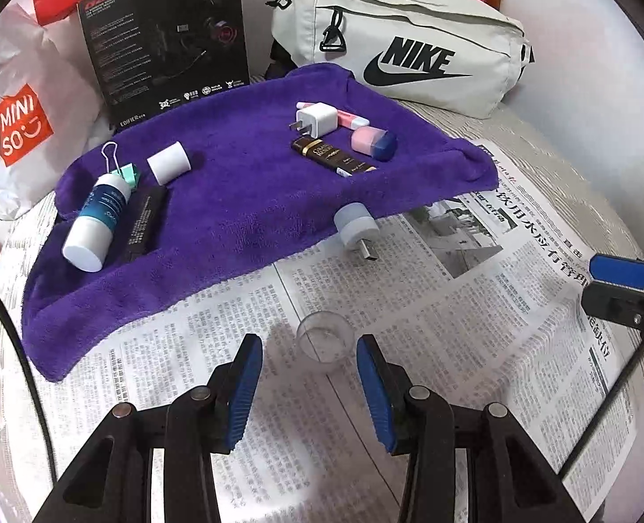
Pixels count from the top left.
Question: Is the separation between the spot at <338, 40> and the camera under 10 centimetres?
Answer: no

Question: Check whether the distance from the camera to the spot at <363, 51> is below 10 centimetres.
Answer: no

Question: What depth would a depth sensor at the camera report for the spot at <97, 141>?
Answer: Depth: 25.4 centimetres.

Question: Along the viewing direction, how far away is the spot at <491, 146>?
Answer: The depth is 24.4 centimetres.

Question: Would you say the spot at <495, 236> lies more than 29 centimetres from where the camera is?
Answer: no

